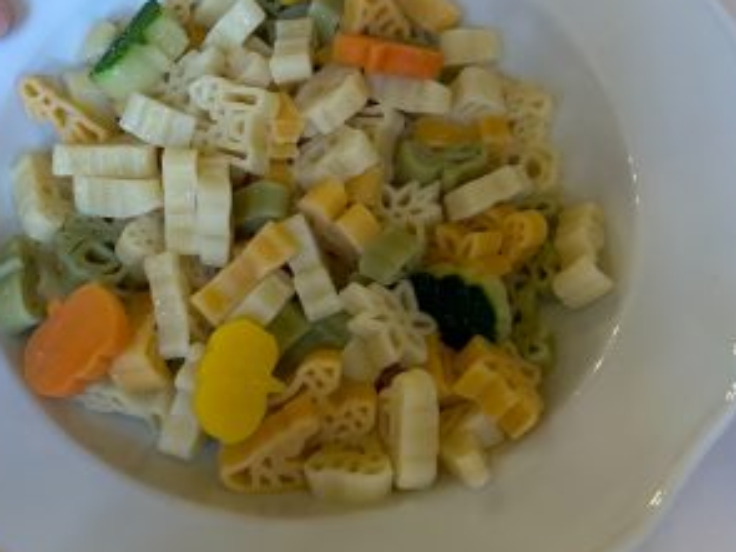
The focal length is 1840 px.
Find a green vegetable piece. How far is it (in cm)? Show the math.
Location: (465, 303)
Opposite edges: (412, 278), (510, 328)
Apparent span = sqrt((510 - 412)^2 + (328 - 278)^2) = 110 px
Physical span: about 2.8 cm
Depth = focal length * physical span / apparent span = 1840 * 2.8 / 110 = 46.8 cm
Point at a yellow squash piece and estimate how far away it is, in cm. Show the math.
Location: (235, 380)
Opposite edges: (223, 440), (248, 320)
Apparent span = sqrt((248 - 223)^2 + (440 - 320)^2) = 123 px
Physical span: about 3.1 cm
Depth = focal length * physical span / apparent span = 1840 * 3.1 / 123 = 46.4 cm
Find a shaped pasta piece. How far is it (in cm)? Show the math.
Location: (410, 428)
Opposite edges: (407, 370), (415, 488)
Apparent span = sqrt((415 - 407)^2 + (488 - 370)^2) = 118 px
Physical span: about 2.9 cm
Depth = focal length * physical span / apparent span = 1840 * 2.9 / 118 = 45.2 cm
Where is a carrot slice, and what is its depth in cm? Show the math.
Location: (76, 343)
Opposite edges: (33, 390), (116, 295)
Apparent span = sqrt((116 - 33)^2 + (390 - 295)^2) = 126 px
Physical span: about 3.2 cm
Depth = focal length * physical span / apparent span = 1840 * 3.2 / 126 = 46.7 cm
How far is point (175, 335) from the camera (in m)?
0.473
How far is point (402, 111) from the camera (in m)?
0.514
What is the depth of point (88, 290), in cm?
47.6
